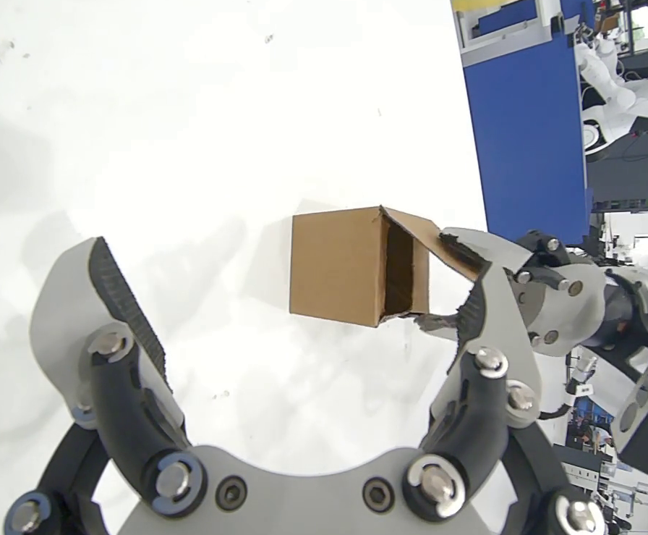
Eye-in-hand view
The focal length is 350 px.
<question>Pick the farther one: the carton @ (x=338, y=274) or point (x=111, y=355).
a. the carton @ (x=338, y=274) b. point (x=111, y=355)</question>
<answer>a</answer>
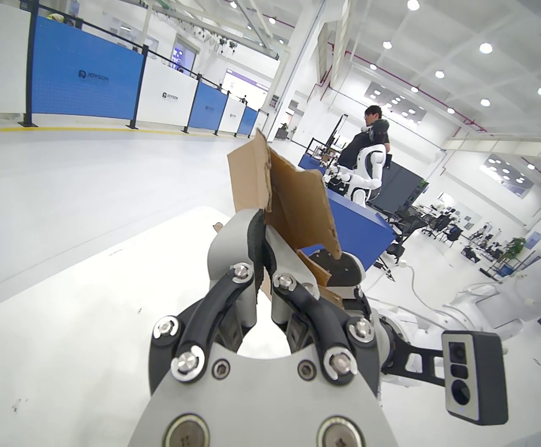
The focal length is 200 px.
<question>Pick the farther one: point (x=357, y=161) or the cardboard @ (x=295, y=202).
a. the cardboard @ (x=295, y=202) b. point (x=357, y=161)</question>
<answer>b</answer>
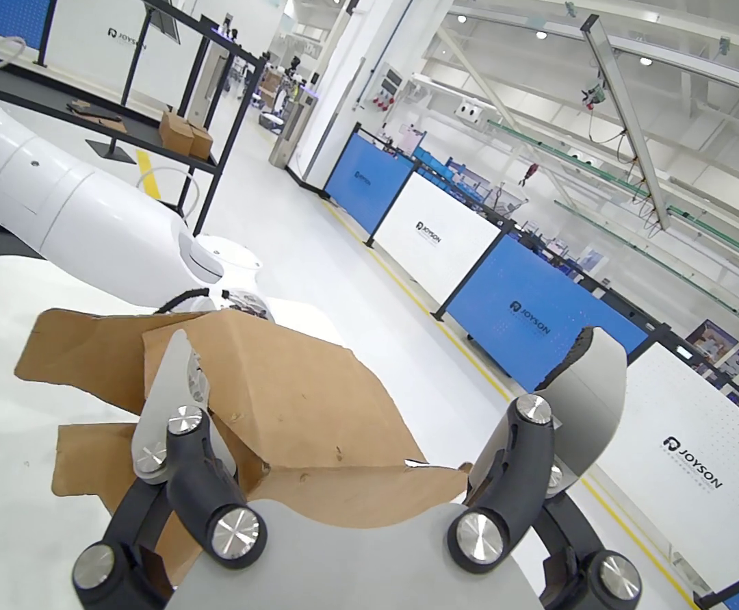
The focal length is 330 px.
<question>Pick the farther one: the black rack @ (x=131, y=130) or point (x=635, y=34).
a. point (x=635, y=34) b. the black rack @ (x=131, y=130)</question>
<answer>a</answer>
